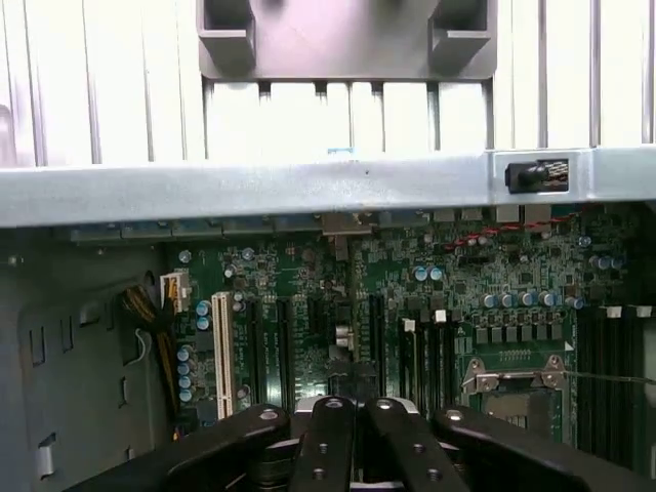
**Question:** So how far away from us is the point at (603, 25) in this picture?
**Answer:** 11.3in

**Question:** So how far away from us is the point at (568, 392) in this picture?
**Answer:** 10.9in

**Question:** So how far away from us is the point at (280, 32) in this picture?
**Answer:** 11.0in

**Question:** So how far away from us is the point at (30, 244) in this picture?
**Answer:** 5.8in

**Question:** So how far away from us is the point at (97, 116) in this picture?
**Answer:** 10.9in

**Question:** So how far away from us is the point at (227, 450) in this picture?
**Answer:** 3.5in

